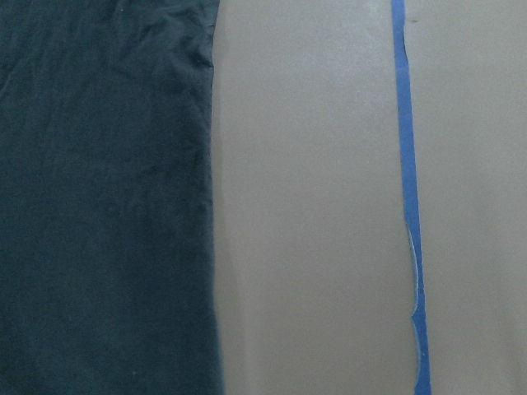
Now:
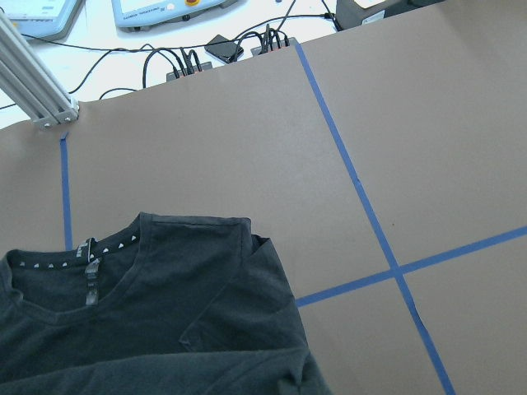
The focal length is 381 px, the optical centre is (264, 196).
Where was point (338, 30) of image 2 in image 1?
out of view
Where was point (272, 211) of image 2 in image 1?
out of view
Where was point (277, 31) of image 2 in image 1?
out of view
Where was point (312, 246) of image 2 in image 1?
out of view
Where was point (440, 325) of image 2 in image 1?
[429, 58]
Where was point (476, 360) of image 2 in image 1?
[463, 111]
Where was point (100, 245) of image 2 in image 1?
out of view
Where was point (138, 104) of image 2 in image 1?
out of view
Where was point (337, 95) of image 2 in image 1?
out of view
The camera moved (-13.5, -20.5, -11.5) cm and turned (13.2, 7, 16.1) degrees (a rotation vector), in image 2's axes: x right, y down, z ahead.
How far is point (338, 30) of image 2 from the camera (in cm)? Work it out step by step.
In image 1: out of view, so can't triangulate
Depth ~ 78.2 cm
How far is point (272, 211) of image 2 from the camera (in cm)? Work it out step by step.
In image 1: out of view, so can't triangulate
Depth ~ 51.0 cm
